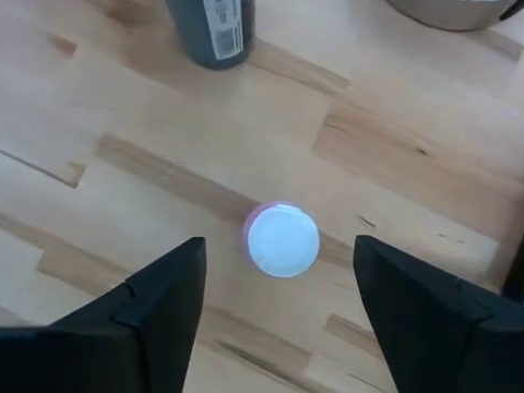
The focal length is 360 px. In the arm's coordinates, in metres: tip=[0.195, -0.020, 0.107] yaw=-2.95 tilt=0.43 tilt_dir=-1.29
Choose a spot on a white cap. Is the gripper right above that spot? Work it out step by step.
White cap: pixel (282, 234)
Spot straight below the gripper: (285, 250)
Offset right in the image ≈ -0.001 m
Offset up in the image ≈ 0.006 m
Image right, in the arm's axes = (cos(yaw), sin(yaw)) = (cos(-2.95), sin(-2.95)) = (-0.982, -0.190)
Image up, in the arm's axes = (-sin(yaw), cos(yaw)) = (0.190, -0.982)
Move = offset right × image right + offset up × image up = -0.001 × (-0.982, -0.190) + 0.006 × (0.190, -0.982) = (0.002, -0.006) m
Goal = tip + move = (0.195, -0.020) + (0.002, -0.006) = (0.197, -0.026) m
Distance to move = √(0.002² + (-0.006)²) = 0.006 m
Lined up (within 0.02 m)? 0.006 < 0.02, so yes
